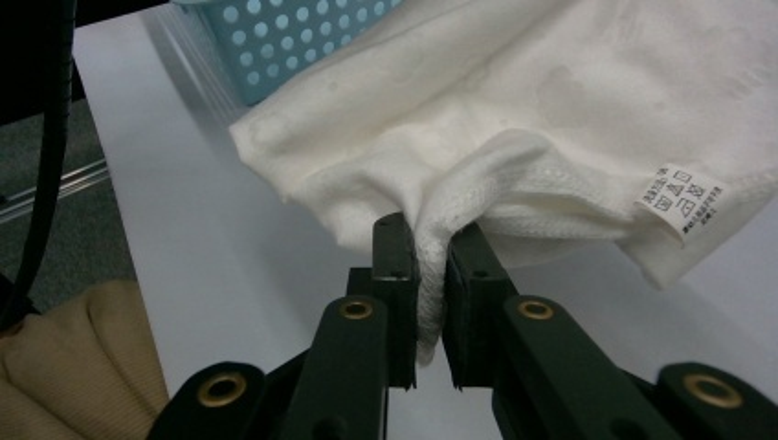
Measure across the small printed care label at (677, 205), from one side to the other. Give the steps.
True span ≈ 1.5 cm
Opposite edges: (665, 221), (701, 177)
Apparent span = √((701 - 665)² + (221 - 177)²) = 57 px
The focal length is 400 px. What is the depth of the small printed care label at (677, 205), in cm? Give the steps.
Distance = focal length · true span / apparent span = 400 · 1.5 / 57 = 10.5 cm
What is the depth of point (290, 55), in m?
0.279
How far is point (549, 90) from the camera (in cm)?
11.7
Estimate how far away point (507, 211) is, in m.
0.104
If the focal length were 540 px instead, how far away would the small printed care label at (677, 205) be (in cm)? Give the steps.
Distance = focal length · true span / apparent span = 540 · 1.5 / 57 = 14.2 cm
